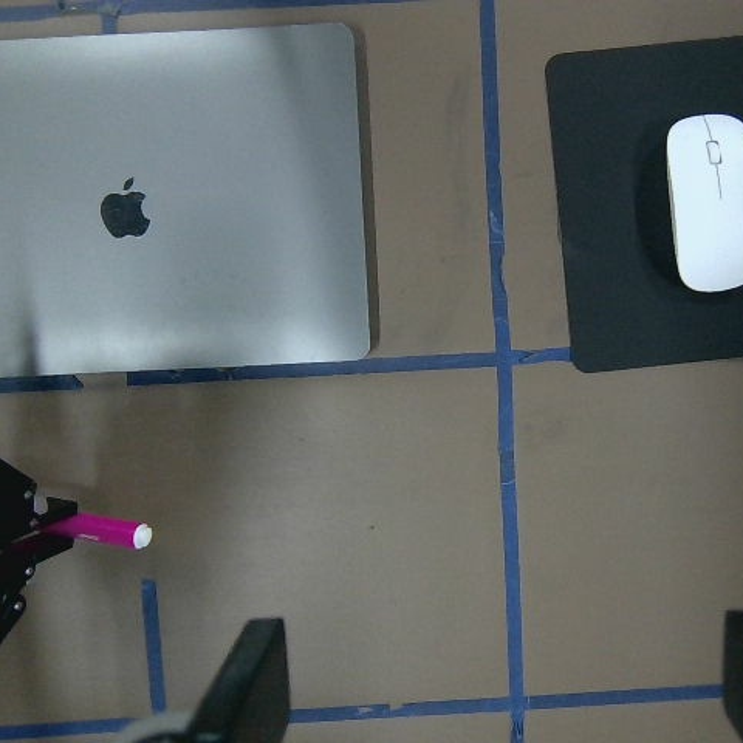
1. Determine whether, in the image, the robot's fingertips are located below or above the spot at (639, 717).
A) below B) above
B
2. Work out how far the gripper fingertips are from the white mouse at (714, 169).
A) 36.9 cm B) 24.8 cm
A
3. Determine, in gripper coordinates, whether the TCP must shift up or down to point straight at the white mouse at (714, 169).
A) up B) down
A
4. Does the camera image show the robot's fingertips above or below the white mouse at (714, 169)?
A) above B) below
B
